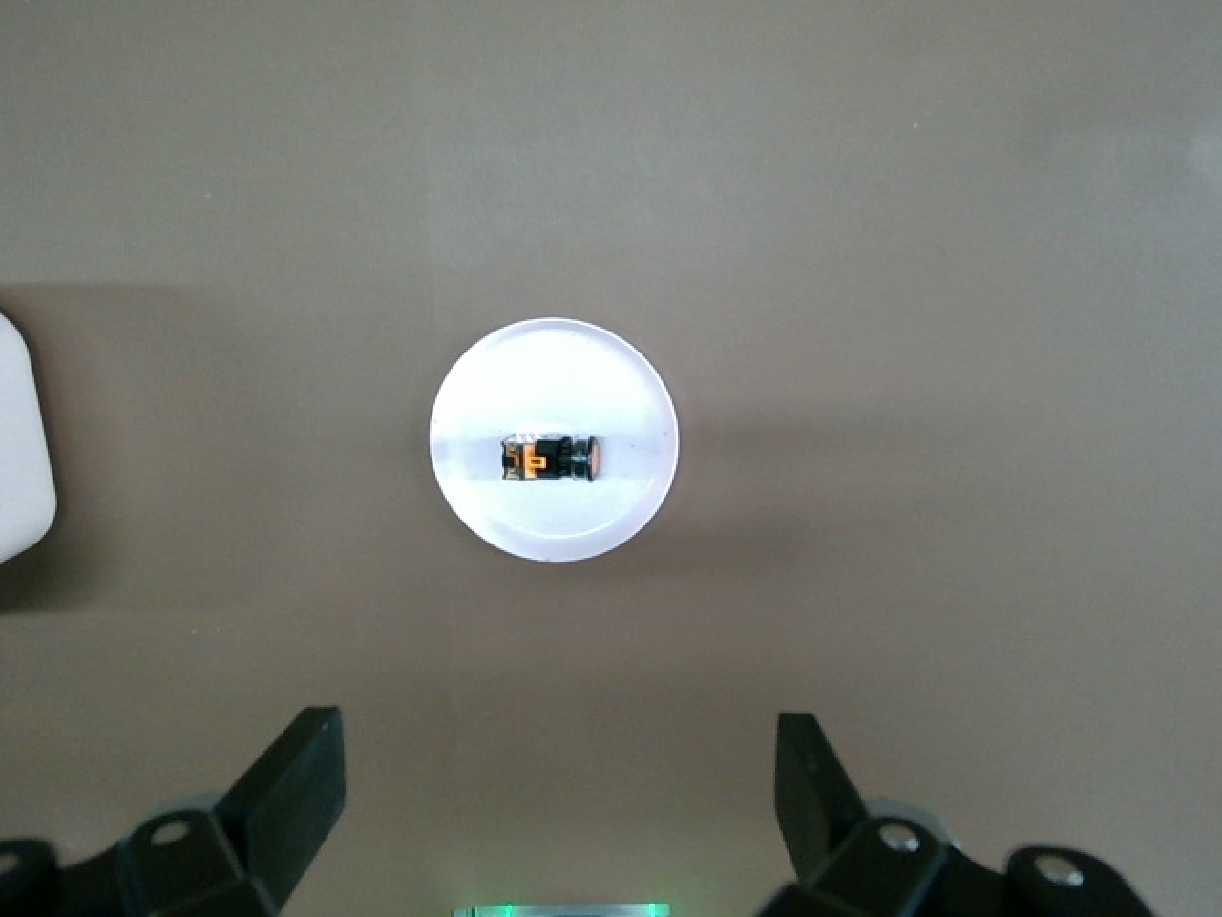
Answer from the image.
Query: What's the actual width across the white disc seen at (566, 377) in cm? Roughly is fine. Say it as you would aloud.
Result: Eighteen centimetres
